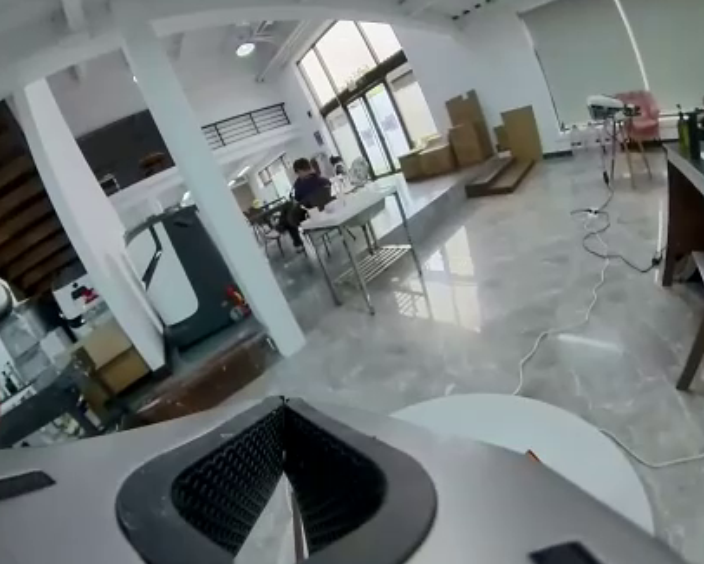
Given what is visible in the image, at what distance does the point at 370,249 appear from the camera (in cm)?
233.4

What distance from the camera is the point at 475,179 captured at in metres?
3.719

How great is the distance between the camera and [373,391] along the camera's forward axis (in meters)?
1.356

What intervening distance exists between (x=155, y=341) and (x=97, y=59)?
6.360 metres

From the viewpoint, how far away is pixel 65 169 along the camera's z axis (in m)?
1.092

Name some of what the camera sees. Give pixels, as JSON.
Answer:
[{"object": "table", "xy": [562, 446]}]

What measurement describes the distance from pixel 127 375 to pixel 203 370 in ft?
1.880

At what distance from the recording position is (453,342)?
1484mm

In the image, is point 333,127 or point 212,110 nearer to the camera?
point 212,110

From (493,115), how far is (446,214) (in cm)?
258.0

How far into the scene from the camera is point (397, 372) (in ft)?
4.687

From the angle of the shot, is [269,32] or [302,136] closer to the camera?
[269,32]

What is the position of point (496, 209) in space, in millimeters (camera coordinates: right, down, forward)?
(1755, -837, 3019)

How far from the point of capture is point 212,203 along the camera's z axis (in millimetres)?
1394

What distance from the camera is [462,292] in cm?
186.6

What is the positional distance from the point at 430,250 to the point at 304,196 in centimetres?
135.8

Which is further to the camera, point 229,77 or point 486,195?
point 229,77

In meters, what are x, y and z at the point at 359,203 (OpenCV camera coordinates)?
(0.072, -0.593, 1.973)
